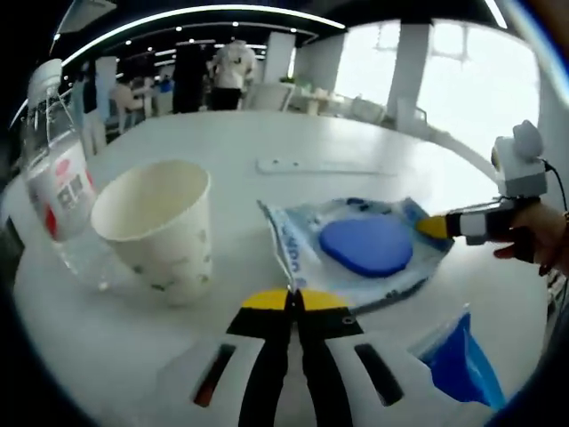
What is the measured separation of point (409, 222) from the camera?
0.652 ft

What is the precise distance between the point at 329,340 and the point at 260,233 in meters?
0.124

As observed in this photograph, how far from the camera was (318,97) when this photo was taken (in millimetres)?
2721

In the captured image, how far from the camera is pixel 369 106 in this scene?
2.173m

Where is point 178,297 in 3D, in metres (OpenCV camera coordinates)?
(-0.072, 0.056, 0.093)

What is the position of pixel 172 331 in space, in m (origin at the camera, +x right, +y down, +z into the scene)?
(-0.078, 0.080, 0.085)

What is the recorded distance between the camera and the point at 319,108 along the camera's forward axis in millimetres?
2985

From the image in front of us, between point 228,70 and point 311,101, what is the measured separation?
1.815 metres

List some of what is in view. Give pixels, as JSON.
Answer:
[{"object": "paper cup", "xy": [160, 227]}, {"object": "clear packet", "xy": [356, 253]}]

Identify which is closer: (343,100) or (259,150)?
(259,150)

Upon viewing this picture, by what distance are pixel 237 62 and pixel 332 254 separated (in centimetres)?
243.1

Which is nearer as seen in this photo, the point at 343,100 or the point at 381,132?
the point at 381,132

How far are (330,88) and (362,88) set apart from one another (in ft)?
3.727

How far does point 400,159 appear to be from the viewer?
0.460 m

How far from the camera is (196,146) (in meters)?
0.331

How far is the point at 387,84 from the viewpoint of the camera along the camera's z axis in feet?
7.734

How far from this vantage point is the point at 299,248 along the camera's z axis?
0.143m

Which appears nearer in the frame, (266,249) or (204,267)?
(204,267)
